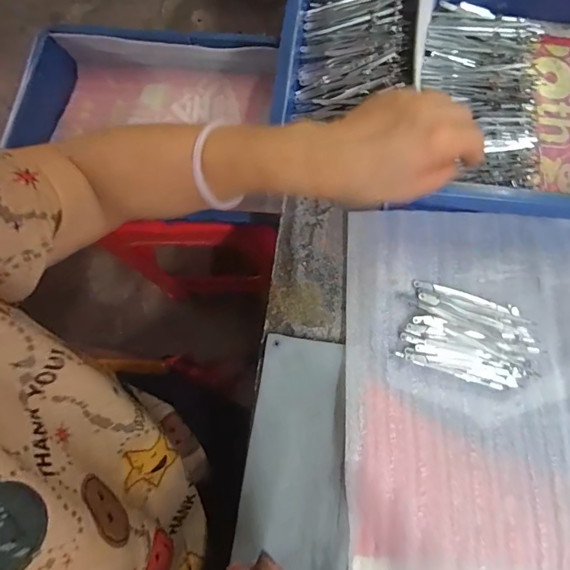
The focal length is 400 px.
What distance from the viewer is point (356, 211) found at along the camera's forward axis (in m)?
0.391

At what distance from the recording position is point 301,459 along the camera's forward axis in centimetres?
37.0

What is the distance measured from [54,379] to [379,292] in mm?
255

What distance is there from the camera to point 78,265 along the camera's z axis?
3.436 ft

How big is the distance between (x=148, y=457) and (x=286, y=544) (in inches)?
5.16

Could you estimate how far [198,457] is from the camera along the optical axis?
466 millimetres

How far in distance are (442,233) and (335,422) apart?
205mm

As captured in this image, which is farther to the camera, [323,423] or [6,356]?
[323,423]

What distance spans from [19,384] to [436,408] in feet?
0.998

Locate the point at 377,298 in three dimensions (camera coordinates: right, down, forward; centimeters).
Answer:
(9.3, 1.0, 37.9)

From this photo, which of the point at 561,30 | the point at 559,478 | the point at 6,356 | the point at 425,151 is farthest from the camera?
the point at 561,30

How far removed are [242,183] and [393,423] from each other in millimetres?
234

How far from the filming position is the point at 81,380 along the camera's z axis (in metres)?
0.304

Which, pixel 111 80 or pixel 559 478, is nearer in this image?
pixel 559 478

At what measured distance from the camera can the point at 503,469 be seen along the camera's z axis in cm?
34.1

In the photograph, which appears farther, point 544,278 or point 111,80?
point 111,80

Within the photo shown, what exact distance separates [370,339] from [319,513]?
0.144m

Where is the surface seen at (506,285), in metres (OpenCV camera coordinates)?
(0.224, 0.000, 0.371)

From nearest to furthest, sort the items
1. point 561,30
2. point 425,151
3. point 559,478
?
point 425,151 < point 559,478 < point 561,30

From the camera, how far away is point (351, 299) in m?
0.382

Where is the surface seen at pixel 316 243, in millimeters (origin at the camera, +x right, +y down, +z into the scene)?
(36, -46, 400)

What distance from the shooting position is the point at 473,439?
350 millimetres

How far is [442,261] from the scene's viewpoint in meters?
0.380
